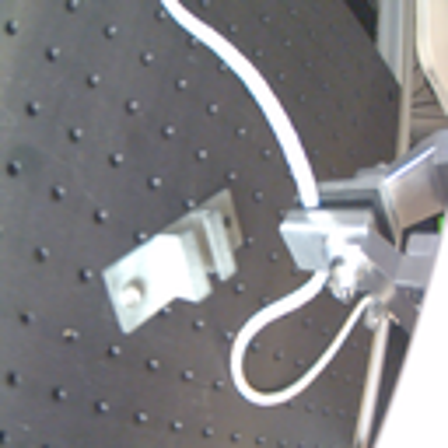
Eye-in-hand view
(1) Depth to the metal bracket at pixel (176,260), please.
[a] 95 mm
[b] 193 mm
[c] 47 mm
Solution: b
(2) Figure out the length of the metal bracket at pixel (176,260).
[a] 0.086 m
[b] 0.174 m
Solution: a
